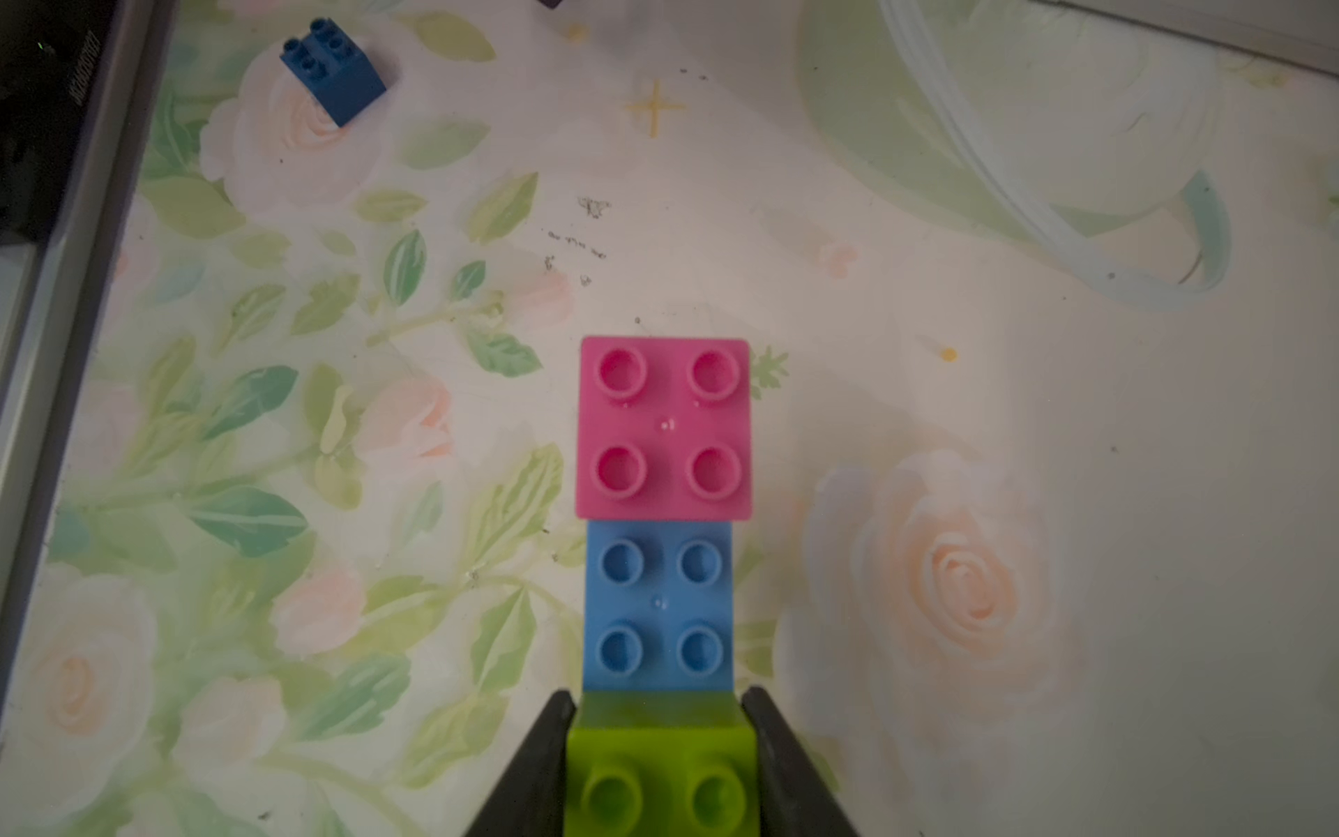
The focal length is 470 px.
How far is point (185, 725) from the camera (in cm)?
18.5
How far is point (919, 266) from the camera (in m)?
0.217
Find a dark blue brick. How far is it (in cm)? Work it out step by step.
Position in the image: (328, 62)
Edges: (309, 89), (357, 47)
Span in pixels = sqrt((357 - 309)^2 + (89 - 47)^2) = 64 px
True span: about 3.2 cm
Distance = focal length * true span / span in pixels = 470 * 3.2 / 64 = 23.5 cm
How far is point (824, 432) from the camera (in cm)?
20.0
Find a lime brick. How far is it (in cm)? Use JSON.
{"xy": [662, 751], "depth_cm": 7.9}
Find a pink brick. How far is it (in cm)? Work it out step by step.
Position in the image: (662, 425)
Edges: (579, 428), (750, 428)
Span in pixels = 750 - 579 = 171 px
True span: about 3.5 cm
Distance = focal length * true span / span in pixels = 470 * 3.5 / 171 = 9.6 cm
